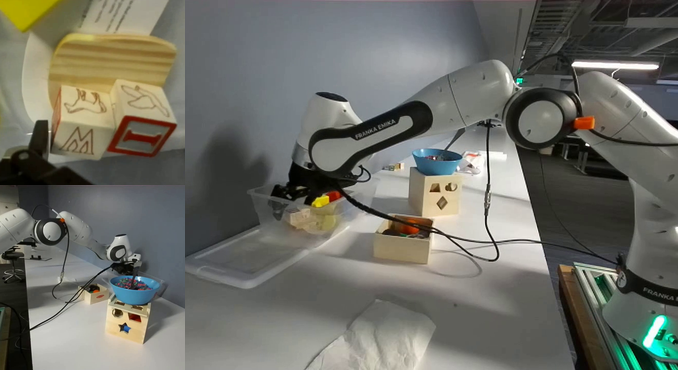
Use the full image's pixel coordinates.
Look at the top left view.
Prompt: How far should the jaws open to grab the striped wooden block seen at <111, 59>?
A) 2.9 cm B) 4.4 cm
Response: A) 2.9 cm

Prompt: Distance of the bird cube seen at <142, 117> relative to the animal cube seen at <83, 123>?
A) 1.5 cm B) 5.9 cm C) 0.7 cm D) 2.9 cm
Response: D) 2.9 cm

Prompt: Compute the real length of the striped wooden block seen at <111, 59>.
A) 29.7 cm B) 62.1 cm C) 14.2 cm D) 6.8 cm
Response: D) 6.8 cm

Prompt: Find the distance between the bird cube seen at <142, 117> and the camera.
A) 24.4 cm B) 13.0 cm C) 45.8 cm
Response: B) 13.0 cm

